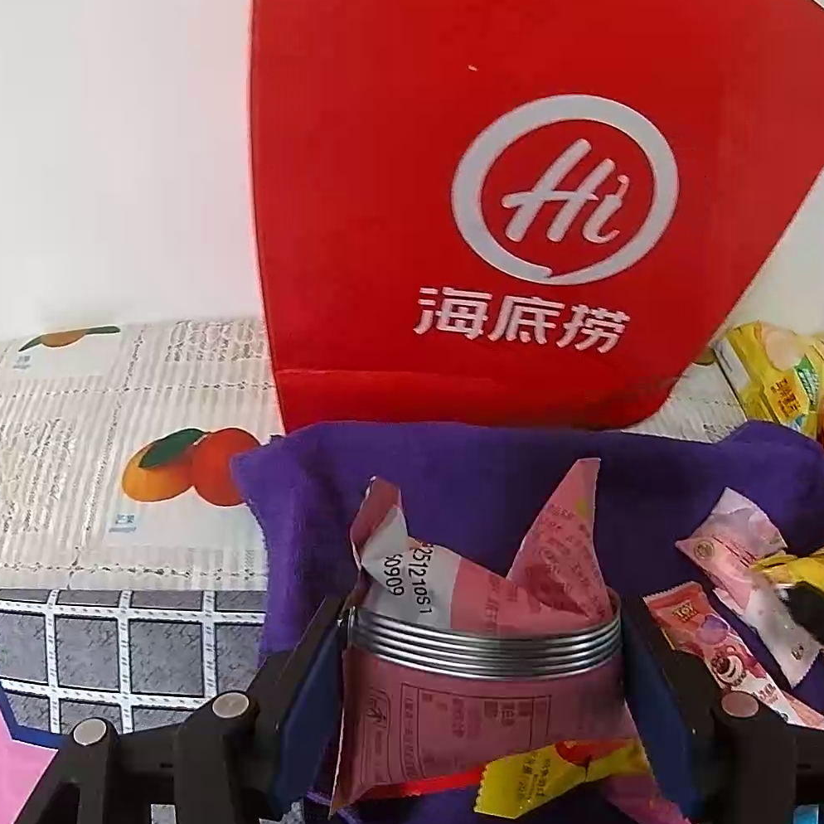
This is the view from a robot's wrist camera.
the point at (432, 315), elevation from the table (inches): 3.4
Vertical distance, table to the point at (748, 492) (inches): 0.7
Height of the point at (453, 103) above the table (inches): 7.2
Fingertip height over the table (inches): 3.9
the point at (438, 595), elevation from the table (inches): 5.3
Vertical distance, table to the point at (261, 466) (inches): 1.3
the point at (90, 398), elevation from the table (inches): 0.0
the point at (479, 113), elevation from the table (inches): 7.1
